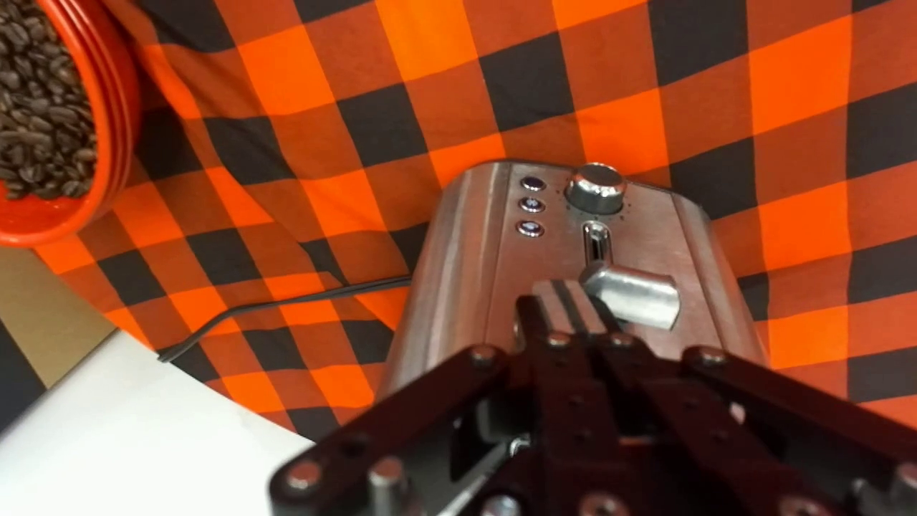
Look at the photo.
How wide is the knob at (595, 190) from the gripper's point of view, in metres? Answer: I'd say 0.025 m.
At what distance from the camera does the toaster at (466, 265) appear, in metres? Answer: Somewhere near 0.205 m.
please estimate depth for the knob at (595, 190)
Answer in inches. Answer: Somewhere near 9.2 in.
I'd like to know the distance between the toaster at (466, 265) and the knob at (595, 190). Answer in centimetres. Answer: That's roughly 7.3 cm.
